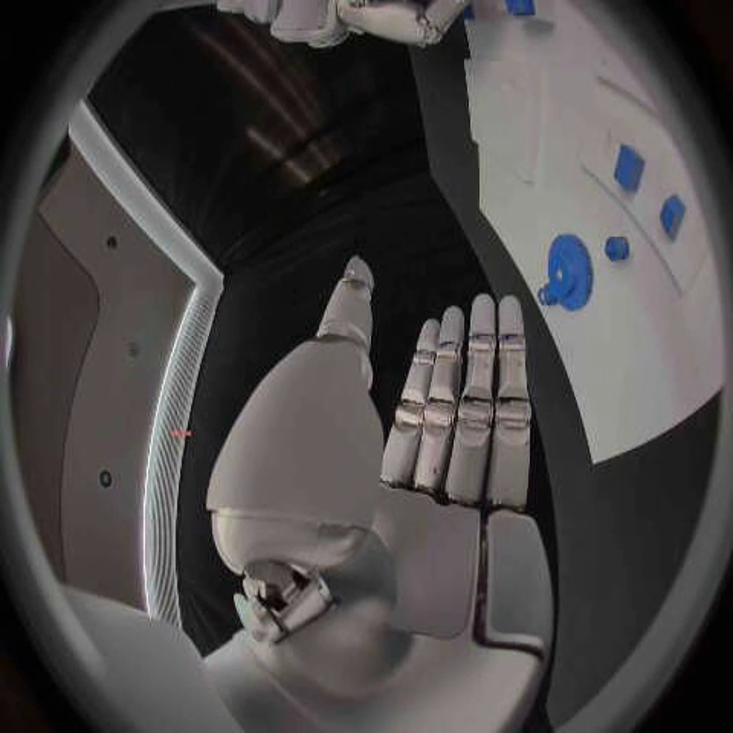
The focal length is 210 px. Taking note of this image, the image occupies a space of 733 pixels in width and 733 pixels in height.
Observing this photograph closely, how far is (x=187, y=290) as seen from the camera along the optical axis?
1.180 meters

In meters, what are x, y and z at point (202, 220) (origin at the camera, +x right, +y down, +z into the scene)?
(-1.239, -0.871, 1.099)

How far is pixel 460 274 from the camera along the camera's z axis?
30.01 inches

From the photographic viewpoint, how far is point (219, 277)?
1449 mm

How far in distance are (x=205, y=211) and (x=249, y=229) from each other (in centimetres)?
37.0

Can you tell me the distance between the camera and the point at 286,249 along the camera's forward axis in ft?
4.135

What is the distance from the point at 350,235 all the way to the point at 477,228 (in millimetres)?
861

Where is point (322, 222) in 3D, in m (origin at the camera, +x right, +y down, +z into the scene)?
(-0.295, -0.750, 1.199)

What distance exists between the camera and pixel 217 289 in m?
1.442

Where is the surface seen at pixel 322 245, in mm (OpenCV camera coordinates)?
(-268, -574, 1123)

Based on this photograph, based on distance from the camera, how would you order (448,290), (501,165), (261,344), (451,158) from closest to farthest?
(501,165) < (451,158) < (448,290) < (261,344)

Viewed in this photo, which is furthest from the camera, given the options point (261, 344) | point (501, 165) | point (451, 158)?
point (261, 344)

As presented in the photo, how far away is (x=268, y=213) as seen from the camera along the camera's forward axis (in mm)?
1177

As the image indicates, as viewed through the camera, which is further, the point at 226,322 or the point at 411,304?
the point at 226,322

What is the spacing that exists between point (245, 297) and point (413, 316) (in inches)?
46.99

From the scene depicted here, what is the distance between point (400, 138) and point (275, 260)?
3.314 feet

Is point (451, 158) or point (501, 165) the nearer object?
point (501, 165)

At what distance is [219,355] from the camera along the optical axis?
3.971 feet

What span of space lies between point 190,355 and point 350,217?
138.9cm

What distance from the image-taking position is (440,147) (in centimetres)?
40.4

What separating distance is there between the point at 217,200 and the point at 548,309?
173.4 centimetres

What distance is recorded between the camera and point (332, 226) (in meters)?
1.147
